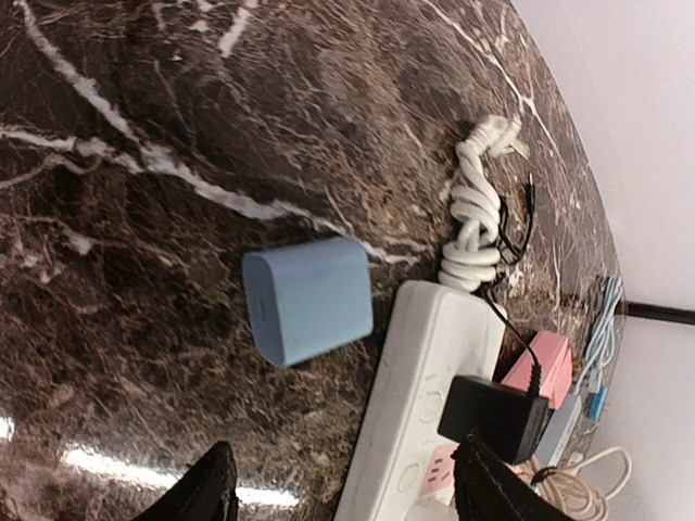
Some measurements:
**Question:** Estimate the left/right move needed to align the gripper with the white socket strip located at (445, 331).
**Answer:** Right: 2 in.

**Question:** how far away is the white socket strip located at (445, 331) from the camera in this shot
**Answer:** ~7 in.

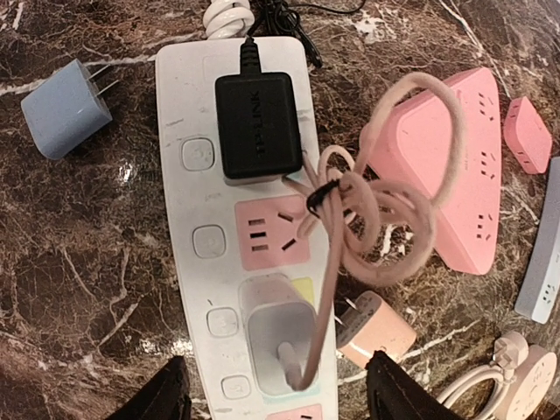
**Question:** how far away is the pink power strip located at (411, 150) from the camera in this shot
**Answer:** ~5 in.

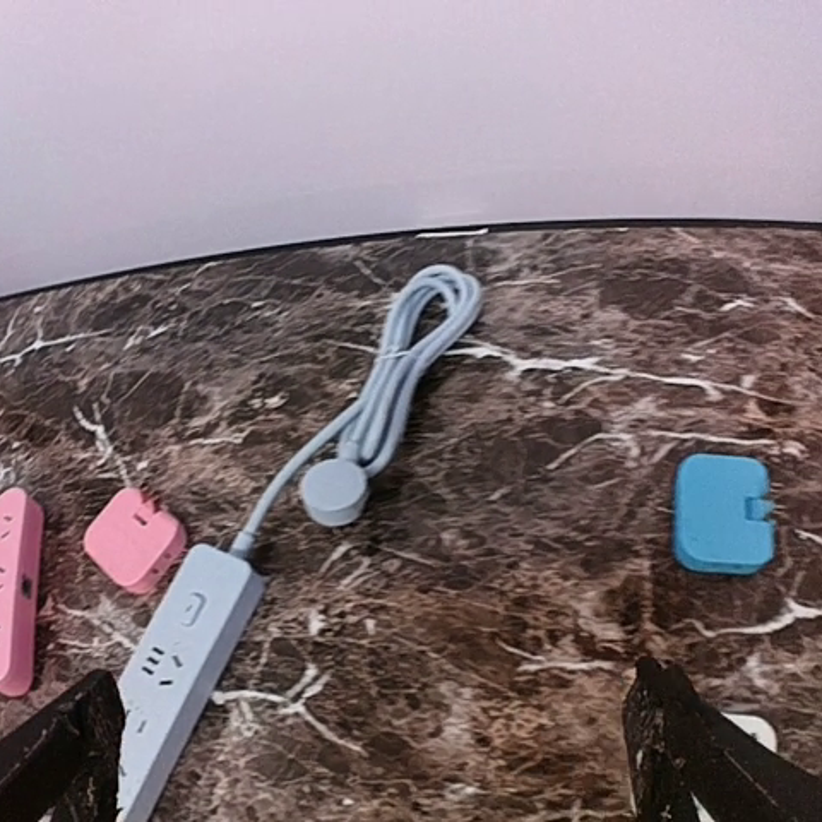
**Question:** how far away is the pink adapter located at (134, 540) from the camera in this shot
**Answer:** ~14 in.

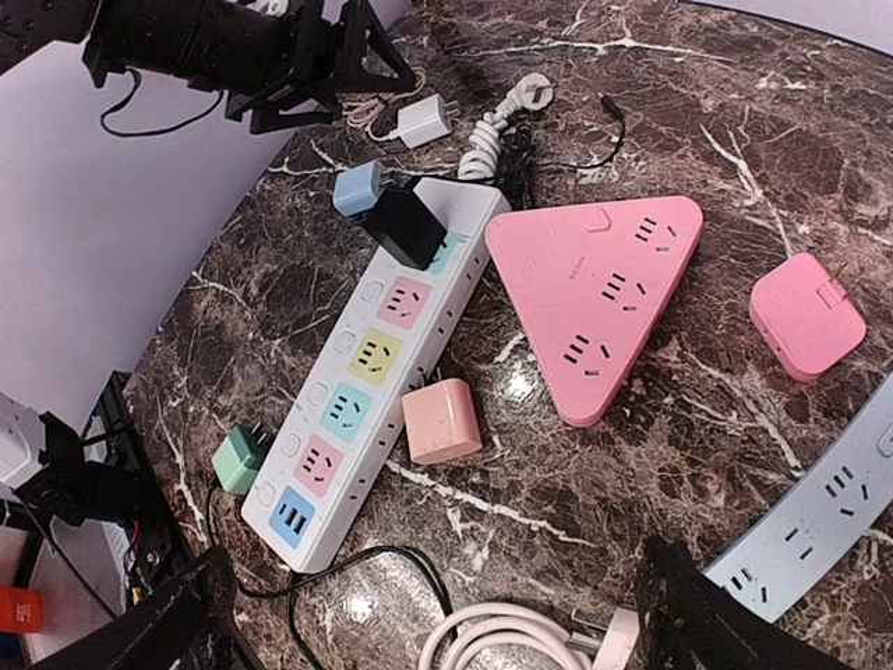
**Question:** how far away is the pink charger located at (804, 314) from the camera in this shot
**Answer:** ~8 in.

